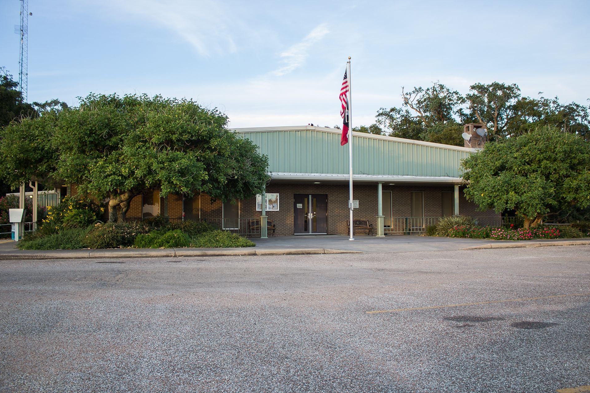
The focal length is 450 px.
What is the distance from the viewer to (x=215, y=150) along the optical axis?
51.8 ft

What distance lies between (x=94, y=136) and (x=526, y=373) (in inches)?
545

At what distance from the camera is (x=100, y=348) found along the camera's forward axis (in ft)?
15.1

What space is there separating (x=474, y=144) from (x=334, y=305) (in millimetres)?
25095

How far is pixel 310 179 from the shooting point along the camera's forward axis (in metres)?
21.3

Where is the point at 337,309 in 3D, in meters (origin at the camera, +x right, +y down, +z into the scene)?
(0.60, 1.59, 6.31)

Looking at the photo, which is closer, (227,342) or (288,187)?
(227,342)

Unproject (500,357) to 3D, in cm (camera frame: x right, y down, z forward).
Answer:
(203, 159, 441)

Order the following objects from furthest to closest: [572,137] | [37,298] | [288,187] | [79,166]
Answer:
[288,187]
[572,137]
[79,166]
[37,298]

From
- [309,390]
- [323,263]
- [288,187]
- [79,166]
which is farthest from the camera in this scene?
[288,187]

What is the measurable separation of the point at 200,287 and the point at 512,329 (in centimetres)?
495

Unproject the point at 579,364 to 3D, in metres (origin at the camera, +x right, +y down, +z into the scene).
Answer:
(2.70, 1.60, 4.24)

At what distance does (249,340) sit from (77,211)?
14.4m

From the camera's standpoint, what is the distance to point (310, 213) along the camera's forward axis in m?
23.4

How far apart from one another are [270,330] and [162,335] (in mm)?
1218

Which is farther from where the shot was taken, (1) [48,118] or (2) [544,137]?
(2) [544,137]

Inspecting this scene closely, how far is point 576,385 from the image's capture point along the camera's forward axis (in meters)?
3.80

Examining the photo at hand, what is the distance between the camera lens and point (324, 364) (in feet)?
13.7

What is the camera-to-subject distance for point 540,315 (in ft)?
19.7

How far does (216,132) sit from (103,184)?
4019mm

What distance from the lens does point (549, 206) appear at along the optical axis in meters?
27.0

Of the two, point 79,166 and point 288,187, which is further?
point 288,187

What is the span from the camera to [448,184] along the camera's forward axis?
81.3 feet
